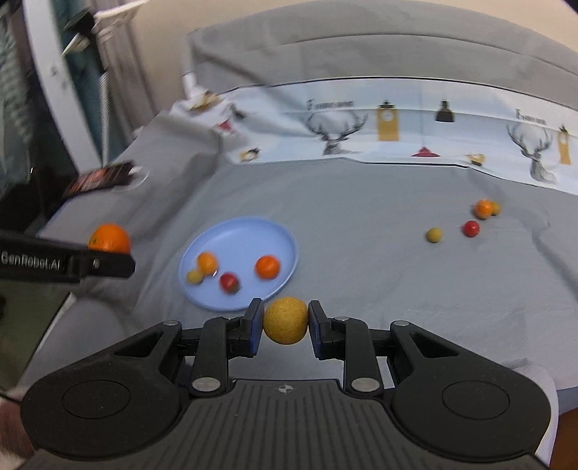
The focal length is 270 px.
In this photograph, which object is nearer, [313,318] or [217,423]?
[217,423]

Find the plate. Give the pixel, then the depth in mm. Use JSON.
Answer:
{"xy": [245, 235], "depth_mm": 476}

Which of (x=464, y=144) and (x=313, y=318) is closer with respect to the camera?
(x=313, y=318)

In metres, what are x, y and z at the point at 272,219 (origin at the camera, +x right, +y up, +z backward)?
(-0.029, 0.042, -0.515)

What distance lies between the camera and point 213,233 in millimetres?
479

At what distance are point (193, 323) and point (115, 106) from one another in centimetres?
88.6

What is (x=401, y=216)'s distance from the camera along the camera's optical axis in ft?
1.534

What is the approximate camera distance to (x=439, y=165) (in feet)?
1.808

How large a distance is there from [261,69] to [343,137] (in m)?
0.300

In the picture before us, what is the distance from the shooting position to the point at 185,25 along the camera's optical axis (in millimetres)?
722

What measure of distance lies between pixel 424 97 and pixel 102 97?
95.8 centimetres

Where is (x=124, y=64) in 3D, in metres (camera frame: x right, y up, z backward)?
(-0.624, 0.680, -0.728)

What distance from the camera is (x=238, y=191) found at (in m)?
0.601

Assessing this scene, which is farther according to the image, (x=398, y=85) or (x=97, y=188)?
(x=398, y=85)

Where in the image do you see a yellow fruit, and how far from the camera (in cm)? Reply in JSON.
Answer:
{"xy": [285, 319], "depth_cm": 12.5}

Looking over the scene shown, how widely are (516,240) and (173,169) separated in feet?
2.271

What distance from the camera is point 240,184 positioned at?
618 mm

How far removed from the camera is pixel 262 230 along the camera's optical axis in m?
0.475

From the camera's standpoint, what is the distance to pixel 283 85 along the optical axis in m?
0.649
